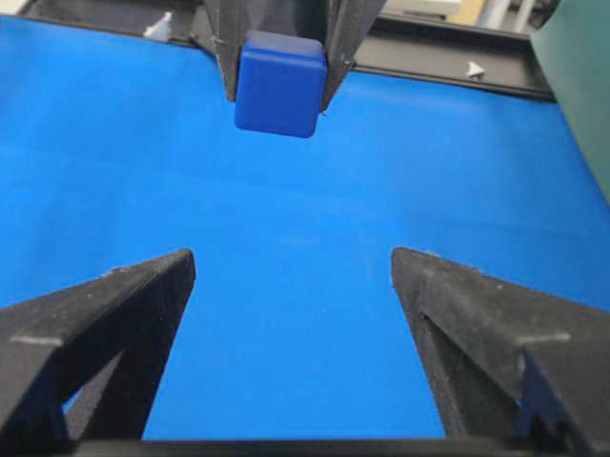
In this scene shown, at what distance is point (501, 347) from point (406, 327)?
39.0cm

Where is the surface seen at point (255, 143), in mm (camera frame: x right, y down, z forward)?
(-47, -95, 626)

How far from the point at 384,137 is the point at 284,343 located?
30.1 centimetres

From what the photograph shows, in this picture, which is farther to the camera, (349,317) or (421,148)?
(421,148)

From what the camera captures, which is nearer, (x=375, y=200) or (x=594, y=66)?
(x=375, y=200)

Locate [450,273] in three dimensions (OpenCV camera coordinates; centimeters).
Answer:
(3.1, 0.8, 12.9)

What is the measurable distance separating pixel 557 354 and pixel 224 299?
39.8 centimetres

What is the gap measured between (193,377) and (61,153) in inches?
10.34

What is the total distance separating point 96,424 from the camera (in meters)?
0.117

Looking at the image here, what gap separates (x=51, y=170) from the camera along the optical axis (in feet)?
1.774

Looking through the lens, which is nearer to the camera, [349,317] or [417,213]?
[349,317]

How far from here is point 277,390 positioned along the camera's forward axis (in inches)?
16.69

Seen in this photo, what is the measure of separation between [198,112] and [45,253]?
0.240m

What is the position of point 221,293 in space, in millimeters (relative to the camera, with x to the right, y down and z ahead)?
(-62, 44, 477)

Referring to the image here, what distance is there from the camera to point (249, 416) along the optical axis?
40.6 cm

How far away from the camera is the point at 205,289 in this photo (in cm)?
47.7

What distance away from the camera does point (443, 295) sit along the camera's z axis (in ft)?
0.413

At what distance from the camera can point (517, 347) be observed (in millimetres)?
98

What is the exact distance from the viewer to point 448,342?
13.4cm

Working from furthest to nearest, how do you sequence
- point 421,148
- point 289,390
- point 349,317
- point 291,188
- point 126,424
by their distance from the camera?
1. point 421,148
2. point 291,188
3. point 349,317
4. point 289,390
5. point 126,424

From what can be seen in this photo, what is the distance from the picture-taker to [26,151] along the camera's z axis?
0.552 meters

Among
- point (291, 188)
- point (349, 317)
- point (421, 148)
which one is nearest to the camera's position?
point (349, 317)
